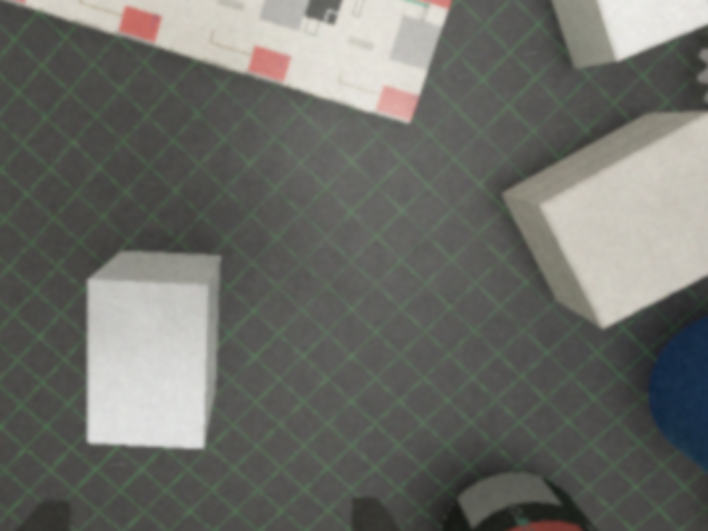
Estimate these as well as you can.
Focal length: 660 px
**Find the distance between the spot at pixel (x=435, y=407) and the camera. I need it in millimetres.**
I'd estimate 313 millimetres.

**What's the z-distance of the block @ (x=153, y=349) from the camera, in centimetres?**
It's 23.5 centimetres away.

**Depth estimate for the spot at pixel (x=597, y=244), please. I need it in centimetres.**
That's 26.0 centimetres.

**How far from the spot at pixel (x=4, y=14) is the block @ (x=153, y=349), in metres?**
Straight line: 0.154 metres.

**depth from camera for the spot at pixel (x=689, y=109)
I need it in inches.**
Roughly 11.7 inches.

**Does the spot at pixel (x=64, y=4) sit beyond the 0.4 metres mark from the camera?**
No.

